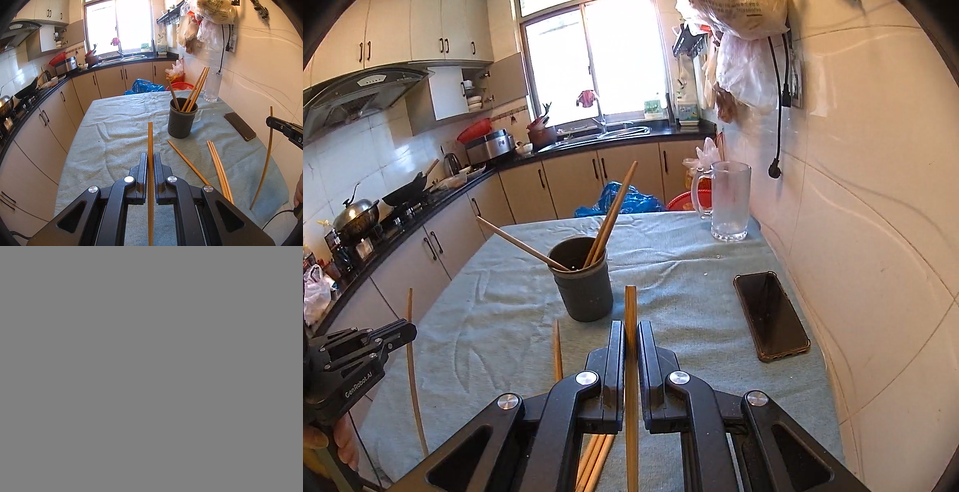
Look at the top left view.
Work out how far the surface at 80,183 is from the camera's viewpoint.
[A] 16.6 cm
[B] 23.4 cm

B

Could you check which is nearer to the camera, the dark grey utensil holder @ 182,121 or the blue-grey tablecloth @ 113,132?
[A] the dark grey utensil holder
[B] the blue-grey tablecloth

A

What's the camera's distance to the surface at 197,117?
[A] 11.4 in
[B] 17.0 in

B

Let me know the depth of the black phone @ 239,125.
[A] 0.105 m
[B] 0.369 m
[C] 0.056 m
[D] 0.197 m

B

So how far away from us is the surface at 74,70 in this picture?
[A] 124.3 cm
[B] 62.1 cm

A

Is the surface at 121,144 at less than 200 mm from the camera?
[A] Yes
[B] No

B

